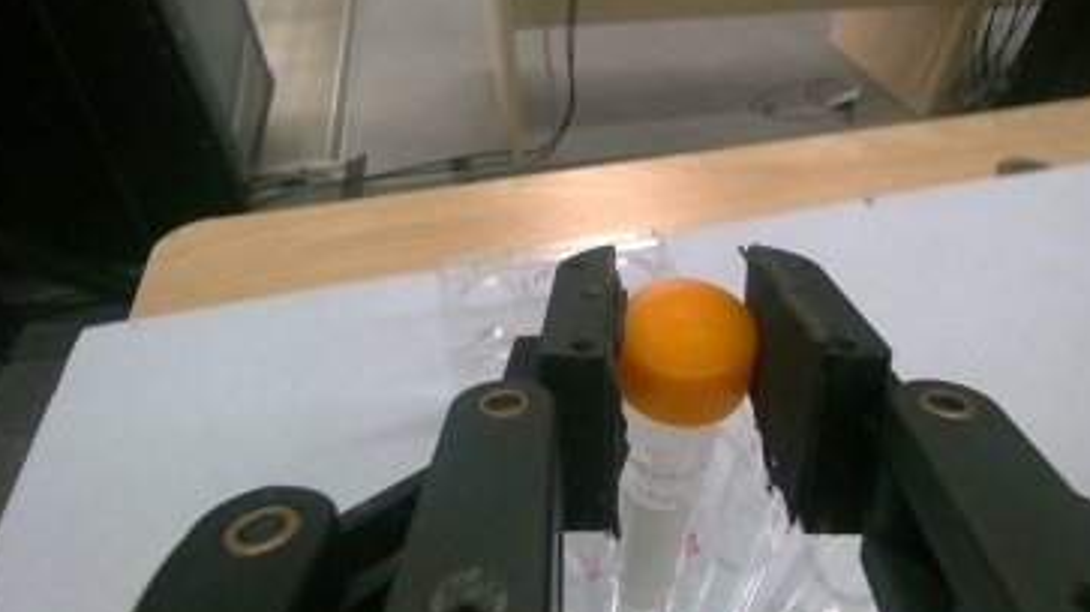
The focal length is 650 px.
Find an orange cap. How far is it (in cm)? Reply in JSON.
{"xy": [689, 349], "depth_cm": 9.8}
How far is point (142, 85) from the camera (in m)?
1.062
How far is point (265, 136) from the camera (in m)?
1.679
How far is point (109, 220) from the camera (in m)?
1.086
